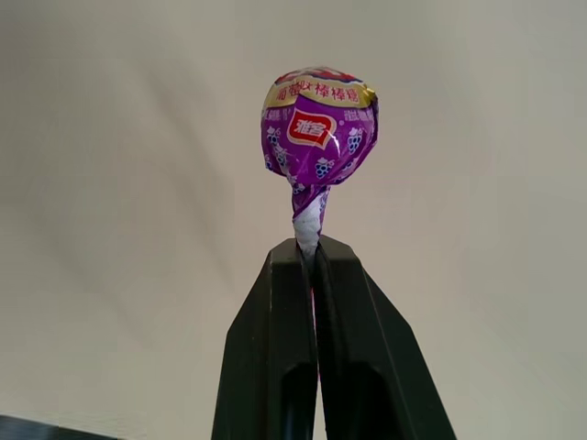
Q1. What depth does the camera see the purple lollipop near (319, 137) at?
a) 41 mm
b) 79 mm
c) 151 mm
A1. b

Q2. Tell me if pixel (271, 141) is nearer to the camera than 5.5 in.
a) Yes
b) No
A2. a

